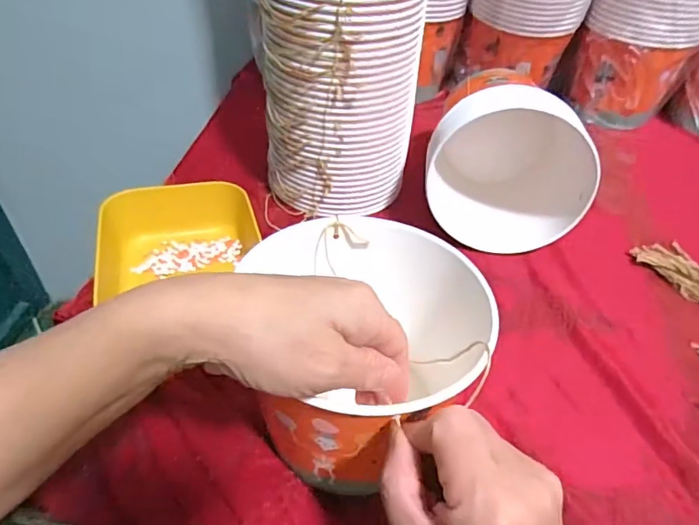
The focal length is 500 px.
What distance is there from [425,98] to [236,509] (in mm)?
666

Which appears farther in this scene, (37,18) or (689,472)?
(37,18)

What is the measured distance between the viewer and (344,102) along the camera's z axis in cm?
48.3

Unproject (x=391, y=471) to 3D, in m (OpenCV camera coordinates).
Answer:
(0.021, 0.103, 0.244)

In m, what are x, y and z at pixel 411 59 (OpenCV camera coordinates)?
(0.065, -0.213, 0.522)

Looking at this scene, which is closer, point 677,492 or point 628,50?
point 677,492

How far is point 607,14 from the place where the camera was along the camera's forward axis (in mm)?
697

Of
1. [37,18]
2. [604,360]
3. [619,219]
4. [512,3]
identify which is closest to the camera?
[604,360]

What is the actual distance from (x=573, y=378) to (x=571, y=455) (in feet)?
0.243

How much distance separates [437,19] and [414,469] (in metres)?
0.677

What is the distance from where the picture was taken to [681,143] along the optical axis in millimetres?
750

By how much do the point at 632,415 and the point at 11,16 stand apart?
1.023 metres

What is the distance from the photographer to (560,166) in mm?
584

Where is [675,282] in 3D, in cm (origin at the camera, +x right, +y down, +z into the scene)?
(34.7, 2.1, 52.8)

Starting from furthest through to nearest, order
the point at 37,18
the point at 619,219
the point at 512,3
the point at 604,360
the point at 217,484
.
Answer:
the point at 37,18
the point at 512,3
the point at 619,219
the point at 604,360
the point at 217,484

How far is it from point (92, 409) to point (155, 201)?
0.335 meters

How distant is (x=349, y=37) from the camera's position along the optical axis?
1.455ft

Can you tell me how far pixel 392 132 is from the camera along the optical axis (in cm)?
56.6

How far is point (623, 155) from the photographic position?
0.722m

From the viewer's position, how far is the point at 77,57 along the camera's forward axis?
2.941 feet

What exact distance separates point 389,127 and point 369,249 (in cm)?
22.2

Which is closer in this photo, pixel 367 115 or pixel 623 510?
pixel 623 510

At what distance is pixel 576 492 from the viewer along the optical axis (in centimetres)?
36.8
